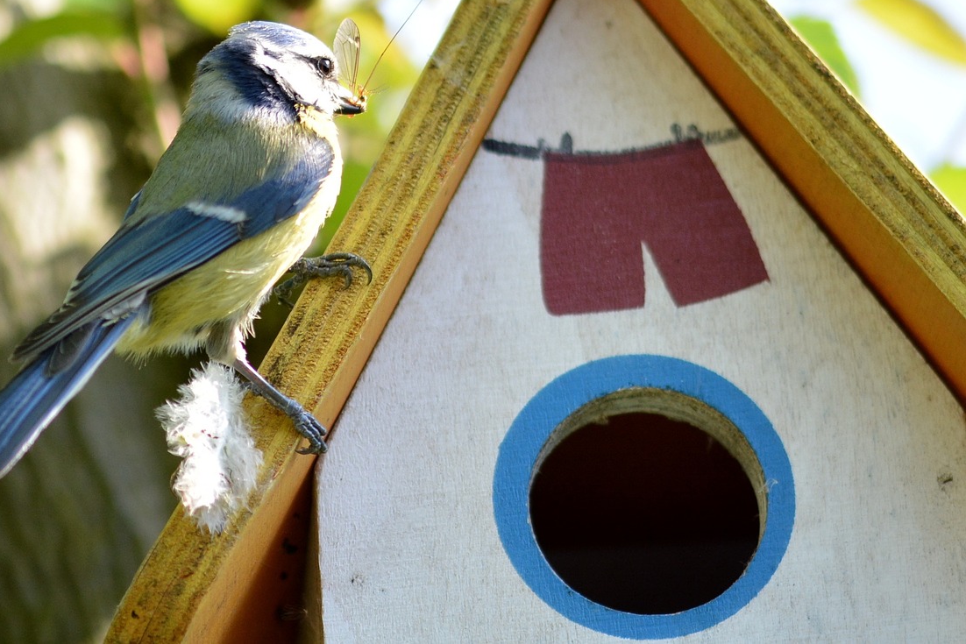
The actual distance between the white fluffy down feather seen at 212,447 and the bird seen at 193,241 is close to 6.1 cm.
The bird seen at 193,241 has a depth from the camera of 31.1 cm.
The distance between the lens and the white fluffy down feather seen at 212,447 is 26.0 cm.
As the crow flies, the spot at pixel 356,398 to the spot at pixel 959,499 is 9.8 cm.
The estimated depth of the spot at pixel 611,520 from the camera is 35.4 cm.
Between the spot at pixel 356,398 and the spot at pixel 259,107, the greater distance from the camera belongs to the spot at pixel 259,107.
